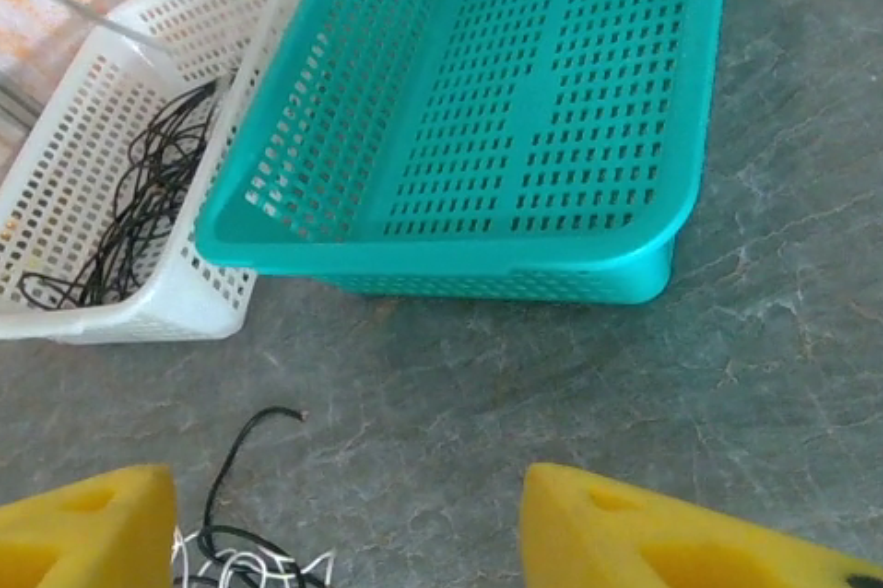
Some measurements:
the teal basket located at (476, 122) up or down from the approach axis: down
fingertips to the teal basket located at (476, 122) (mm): 406
